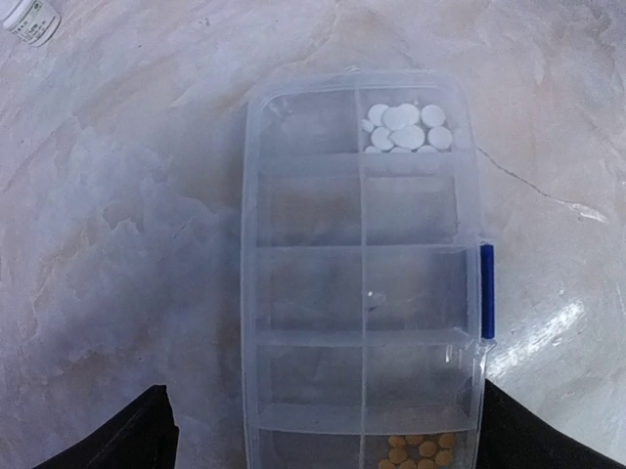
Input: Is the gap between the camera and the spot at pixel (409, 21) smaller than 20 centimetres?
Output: yes
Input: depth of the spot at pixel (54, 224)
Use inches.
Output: 5.1 inches
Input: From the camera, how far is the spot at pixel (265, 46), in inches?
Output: 4.8 inches
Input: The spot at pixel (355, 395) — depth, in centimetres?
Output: 10.2 centimetres
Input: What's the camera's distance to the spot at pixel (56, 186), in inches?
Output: 5.2 inches
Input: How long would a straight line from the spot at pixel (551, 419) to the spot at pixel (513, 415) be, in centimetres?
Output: 4.5 centimetres
